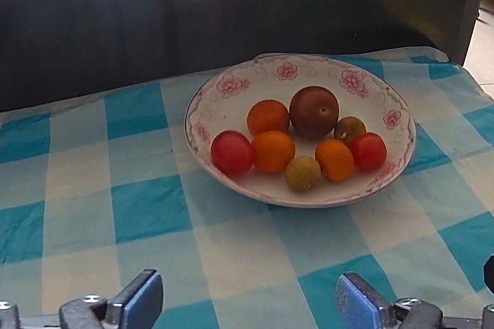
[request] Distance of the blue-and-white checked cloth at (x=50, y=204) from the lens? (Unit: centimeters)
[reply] It's 29.8cm away.
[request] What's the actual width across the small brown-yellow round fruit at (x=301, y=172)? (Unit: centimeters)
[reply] About 2.4cm.
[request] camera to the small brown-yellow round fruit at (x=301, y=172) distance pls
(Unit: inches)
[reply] That's 11.2in.
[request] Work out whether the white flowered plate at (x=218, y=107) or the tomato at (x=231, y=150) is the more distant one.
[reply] That would be the white flowered plate.
